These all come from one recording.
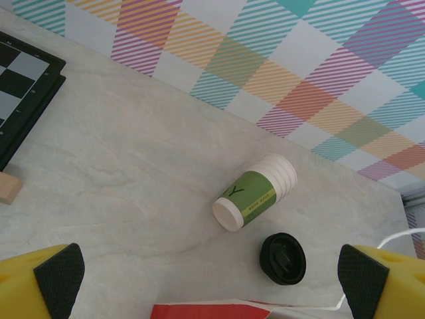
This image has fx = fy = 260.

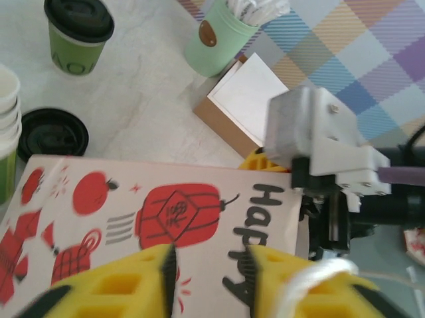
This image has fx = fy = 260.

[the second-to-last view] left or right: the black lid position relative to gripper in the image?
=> right
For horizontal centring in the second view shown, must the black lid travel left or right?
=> right
